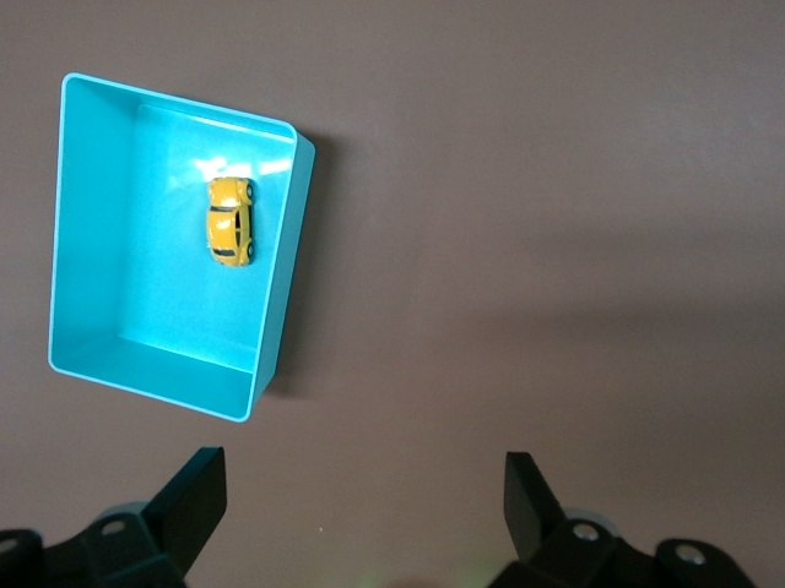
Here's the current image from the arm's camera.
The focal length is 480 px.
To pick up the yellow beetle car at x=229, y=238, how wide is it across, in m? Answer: Best guess: 0.048 m.
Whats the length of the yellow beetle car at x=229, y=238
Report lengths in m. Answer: Around 0.100 m long.
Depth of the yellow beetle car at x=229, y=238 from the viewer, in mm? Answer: Roughly 544 mm from the viewpoint.
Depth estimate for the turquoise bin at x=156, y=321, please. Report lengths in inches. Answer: I'd estimate 24.2 in.
